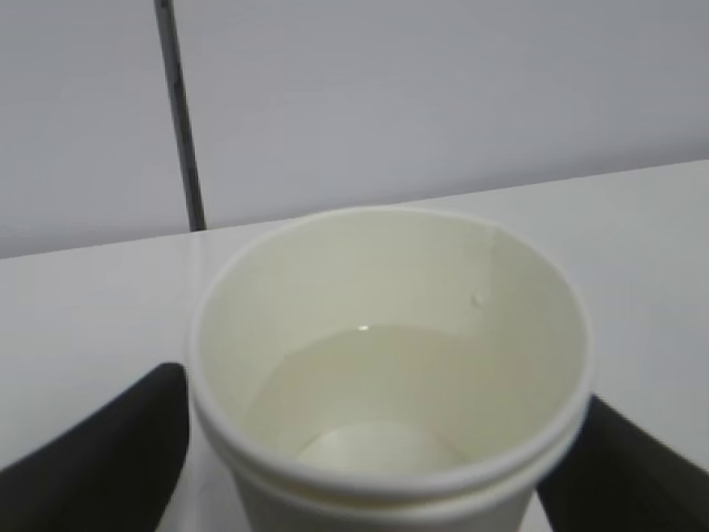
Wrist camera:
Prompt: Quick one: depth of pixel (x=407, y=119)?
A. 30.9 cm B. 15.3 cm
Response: A. 30.9 cm

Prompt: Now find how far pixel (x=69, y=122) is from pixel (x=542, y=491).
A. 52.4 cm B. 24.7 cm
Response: B. 24.7 cm

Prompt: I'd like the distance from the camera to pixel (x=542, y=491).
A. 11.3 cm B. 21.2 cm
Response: A. 11.3 cm

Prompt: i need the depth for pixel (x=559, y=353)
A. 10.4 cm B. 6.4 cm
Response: A. 10.4 cm

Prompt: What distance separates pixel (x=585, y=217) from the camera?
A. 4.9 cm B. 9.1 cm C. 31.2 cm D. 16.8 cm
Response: C. 31.2 cm

